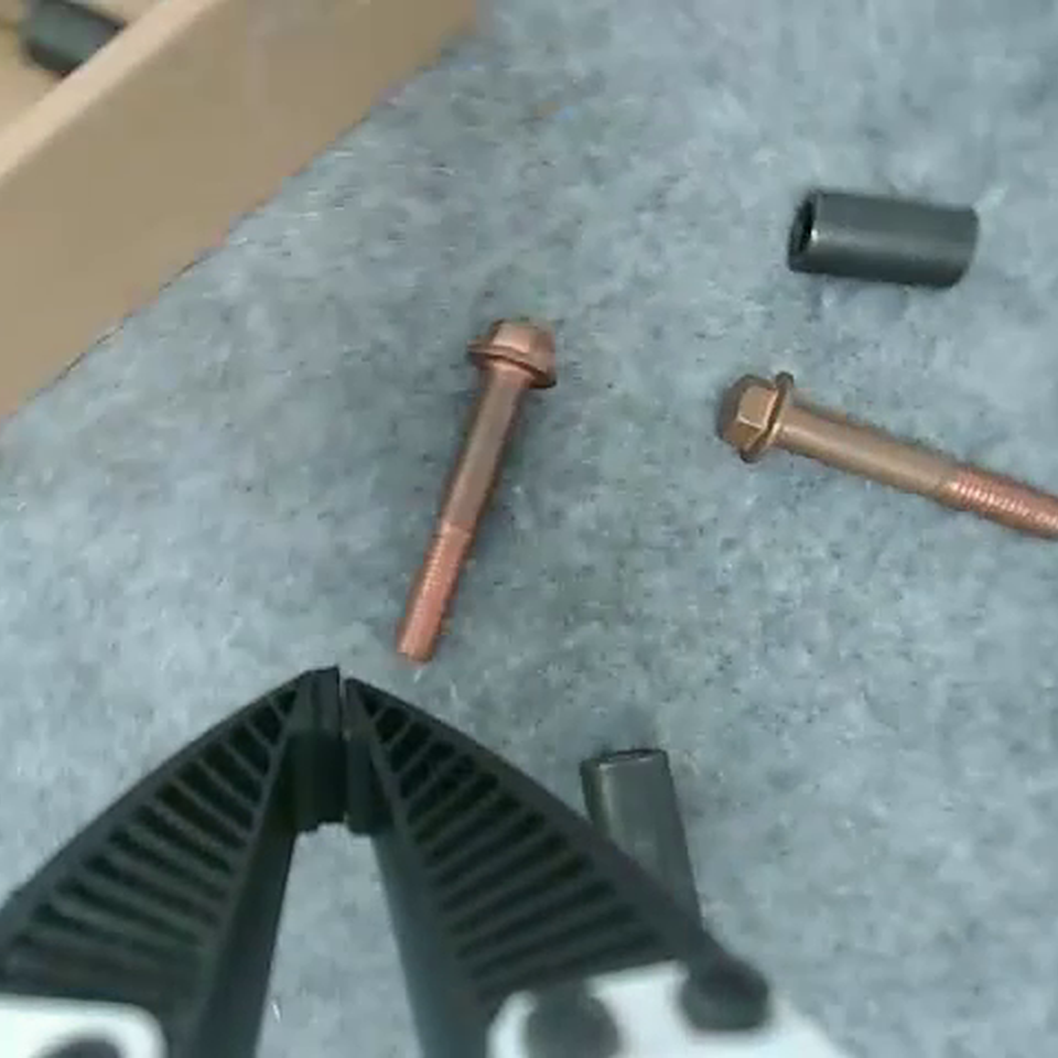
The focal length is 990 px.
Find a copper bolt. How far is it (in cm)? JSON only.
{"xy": [761, 417], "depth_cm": 20.7}
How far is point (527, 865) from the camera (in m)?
0.09
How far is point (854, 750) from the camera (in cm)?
21.1
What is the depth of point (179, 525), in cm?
22.6
